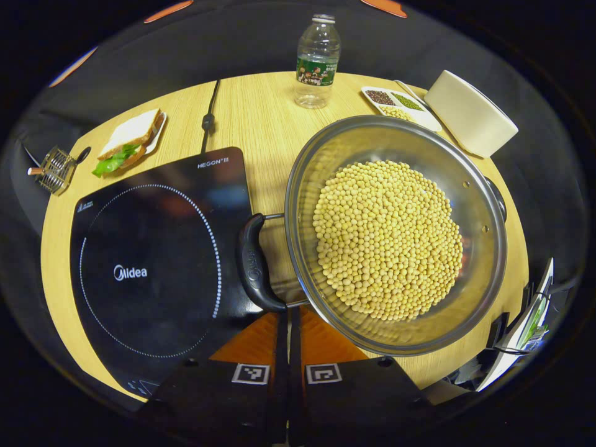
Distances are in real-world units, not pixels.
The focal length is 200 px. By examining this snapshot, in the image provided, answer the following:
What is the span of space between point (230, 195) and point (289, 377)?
16.4 centimetres

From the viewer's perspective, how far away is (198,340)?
12.5 cm

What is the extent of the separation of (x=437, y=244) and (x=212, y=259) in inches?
9.89

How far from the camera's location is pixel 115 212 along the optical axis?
0.494 ft

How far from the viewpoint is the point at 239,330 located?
0.13m

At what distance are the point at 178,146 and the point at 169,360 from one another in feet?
1.04

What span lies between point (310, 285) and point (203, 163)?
0.550 feet

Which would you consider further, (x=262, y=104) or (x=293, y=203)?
(x=262, y=104)

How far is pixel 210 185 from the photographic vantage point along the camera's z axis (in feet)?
0.57

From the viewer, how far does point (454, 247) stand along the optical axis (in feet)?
0.65

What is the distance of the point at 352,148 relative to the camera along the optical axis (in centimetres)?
20.7

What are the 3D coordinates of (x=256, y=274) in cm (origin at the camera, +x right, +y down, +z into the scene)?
(-2.9, 4.2, 13.6)

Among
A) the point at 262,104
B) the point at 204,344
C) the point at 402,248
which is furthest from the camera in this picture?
the point at 262,104

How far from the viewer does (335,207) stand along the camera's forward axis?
203 mm

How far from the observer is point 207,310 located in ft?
0.45

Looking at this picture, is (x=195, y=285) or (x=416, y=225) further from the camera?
(x=416, y=225)

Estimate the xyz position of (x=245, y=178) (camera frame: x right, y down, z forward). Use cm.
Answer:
(-5.0, -4.9, 18.1)

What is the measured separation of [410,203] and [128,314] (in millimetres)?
347

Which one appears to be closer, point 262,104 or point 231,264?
point 231,264

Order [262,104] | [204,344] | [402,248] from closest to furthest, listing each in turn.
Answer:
[204,344] < [402,248] < [262,104]

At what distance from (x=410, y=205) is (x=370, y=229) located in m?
0.07

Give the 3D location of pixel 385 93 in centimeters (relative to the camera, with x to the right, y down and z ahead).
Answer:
(20.7, -33.7, 32.7)

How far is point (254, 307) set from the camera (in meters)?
0.14
